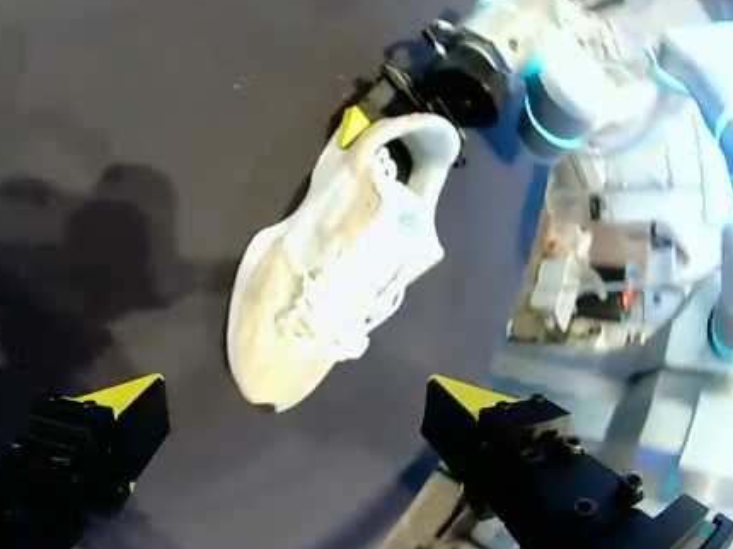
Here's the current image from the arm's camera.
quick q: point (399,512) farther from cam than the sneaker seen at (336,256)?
Yes
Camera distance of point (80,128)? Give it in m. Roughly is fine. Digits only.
0.20
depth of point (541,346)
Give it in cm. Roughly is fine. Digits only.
88
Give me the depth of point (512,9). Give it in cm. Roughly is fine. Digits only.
31
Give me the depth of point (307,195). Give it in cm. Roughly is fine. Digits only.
32
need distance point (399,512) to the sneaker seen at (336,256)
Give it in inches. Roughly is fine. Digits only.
18
